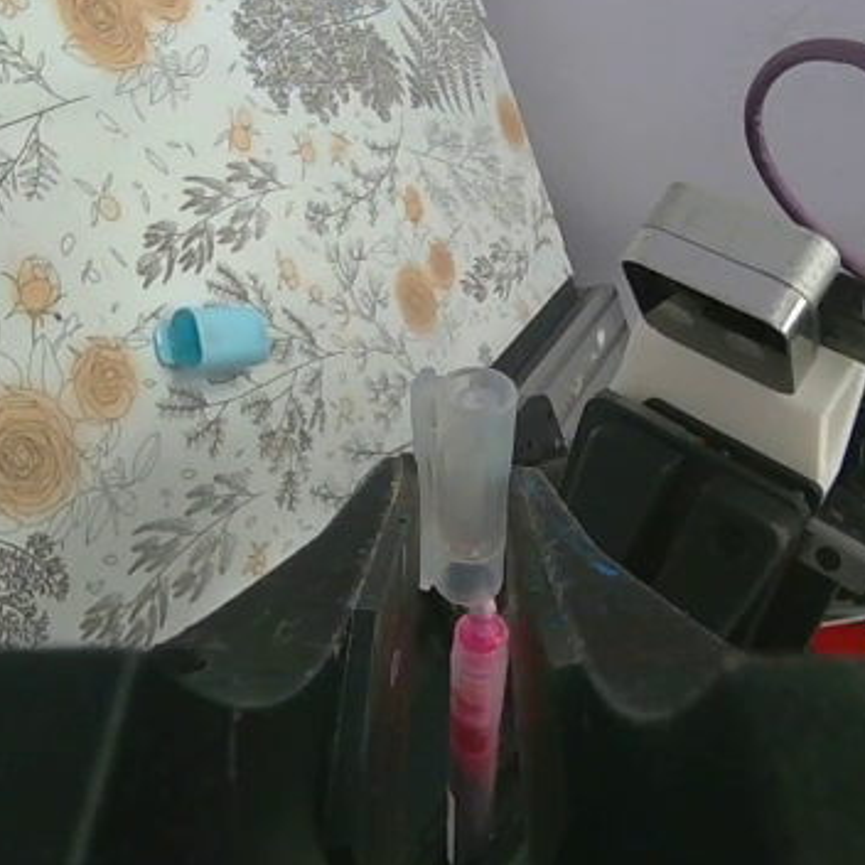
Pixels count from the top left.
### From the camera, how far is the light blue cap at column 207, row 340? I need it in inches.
13.9

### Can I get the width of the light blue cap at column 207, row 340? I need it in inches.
1.0

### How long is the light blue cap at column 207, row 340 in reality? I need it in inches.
1.7

